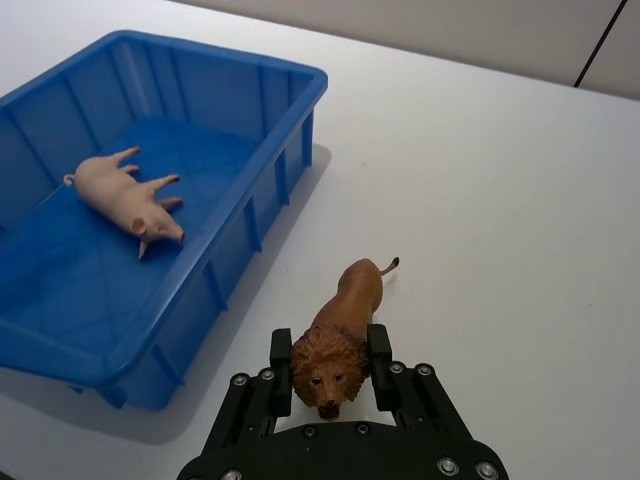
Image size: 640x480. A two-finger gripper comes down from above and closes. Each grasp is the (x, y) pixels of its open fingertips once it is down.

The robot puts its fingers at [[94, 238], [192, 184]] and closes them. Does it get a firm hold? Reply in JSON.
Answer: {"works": true}

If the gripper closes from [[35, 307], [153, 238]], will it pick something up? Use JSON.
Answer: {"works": false, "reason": "finger_hits_object"}

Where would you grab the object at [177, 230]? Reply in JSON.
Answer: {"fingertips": [[99, 240], [190, 184]]}

